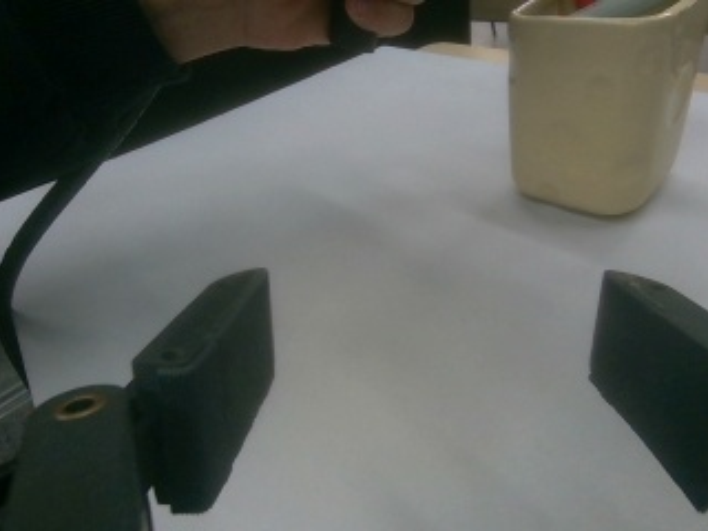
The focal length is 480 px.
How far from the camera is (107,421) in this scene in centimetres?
6.3

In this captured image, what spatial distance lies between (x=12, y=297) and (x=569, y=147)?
1.206 feet

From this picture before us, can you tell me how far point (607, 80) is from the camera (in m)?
0.224

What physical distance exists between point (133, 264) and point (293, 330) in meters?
0.150

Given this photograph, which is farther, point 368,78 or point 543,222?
point 368,78

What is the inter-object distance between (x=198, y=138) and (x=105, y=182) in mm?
99

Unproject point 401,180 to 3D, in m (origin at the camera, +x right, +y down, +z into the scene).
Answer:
(0.036, -0.064, 0.360)

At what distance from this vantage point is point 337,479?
0.188m

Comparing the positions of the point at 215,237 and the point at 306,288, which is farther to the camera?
the point at 215,237

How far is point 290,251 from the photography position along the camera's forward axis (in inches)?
12.48

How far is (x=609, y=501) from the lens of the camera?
0.159m

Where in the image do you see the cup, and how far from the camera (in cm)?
(602,100), 23.1 cm

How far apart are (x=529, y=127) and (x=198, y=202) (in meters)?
0.261

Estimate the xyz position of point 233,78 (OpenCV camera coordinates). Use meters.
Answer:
(-0.142, -0.223, 0.584)

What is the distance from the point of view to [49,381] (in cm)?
26.7

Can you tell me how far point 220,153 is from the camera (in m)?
0.466

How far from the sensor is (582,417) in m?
0.185

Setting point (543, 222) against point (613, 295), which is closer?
point (613, 295)
